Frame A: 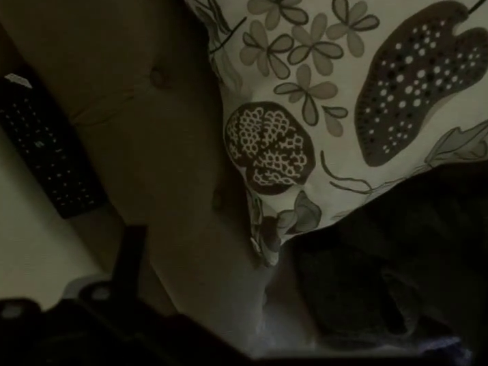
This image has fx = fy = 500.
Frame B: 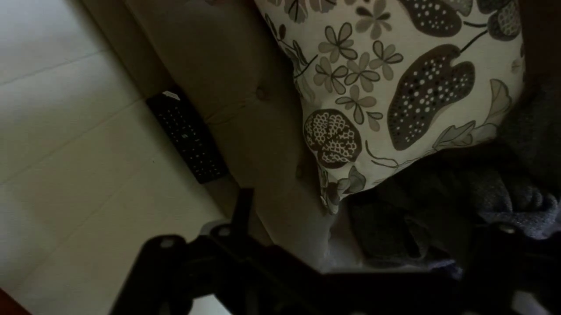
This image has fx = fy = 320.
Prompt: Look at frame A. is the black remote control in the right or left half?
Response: Left

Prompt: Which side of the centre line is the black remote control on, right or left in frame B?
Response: Left

